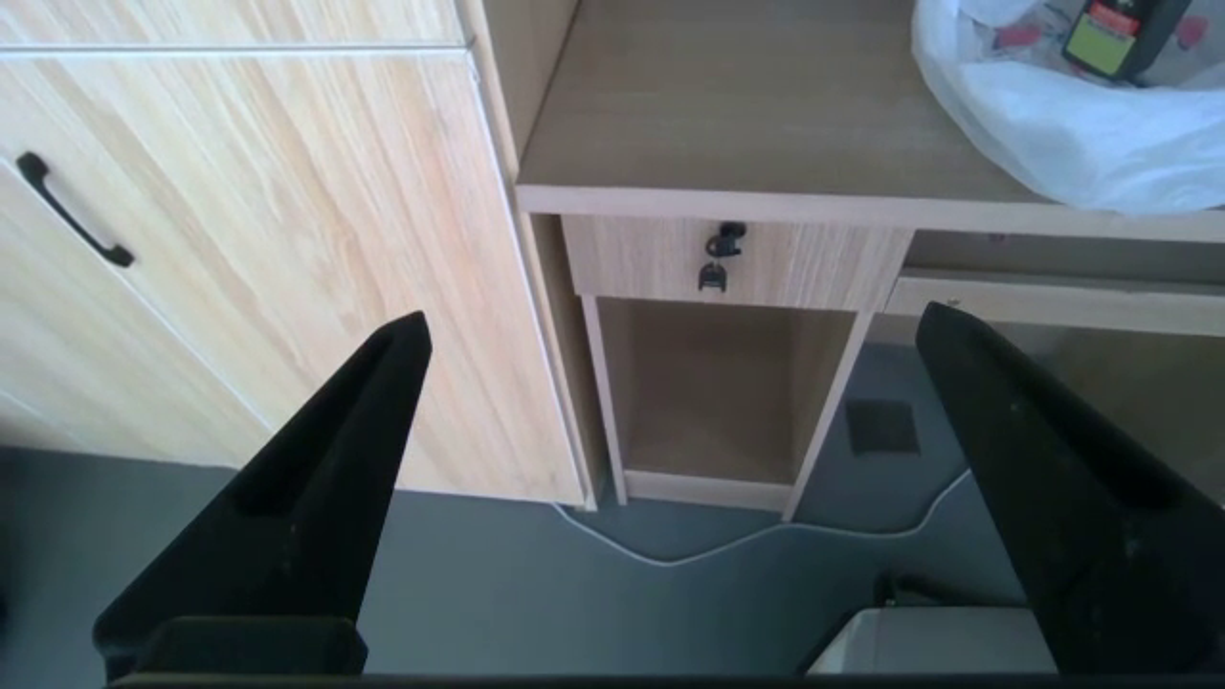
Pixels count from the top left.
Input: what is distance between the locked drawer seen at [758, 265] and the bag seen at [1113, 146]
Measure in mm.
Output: 266 millimeters
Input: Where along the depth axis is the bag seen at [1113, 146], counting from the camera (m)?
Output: 0.447 meters
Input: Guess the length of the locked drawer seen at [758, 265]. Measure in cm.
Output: 29.7 centimeters
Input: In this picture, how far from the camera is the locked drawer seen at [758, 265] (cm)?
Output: 56.5 centimeters
